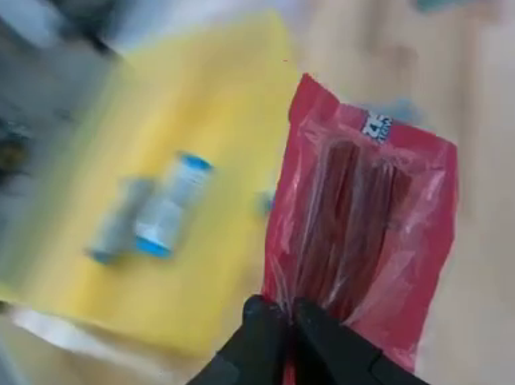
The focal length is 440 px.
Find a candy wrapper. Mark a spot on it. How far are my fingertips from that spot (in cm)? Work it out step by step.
Where the fingertips would meet: pixel (287, 317), depth ≈ 11.0 cm
Candy wrapper: pixel (360, 226), depth ≈ 12.2 cm
Forward = object depth − fingertip depth = 12.2 − 11.0 = 1.2 cm
Right of the fingertips ≈ 2.2 cm
Down from the fingertips ≈ -2.3 cm
Straight-line distance = √(forward² + right² + down²) = √(1.2² + 2.2² + (-2.3)²) = 3.4 cm
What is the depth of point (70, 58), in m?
3.341
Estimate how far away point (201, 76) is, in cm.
39.7
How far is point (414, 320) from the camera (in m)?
0.127
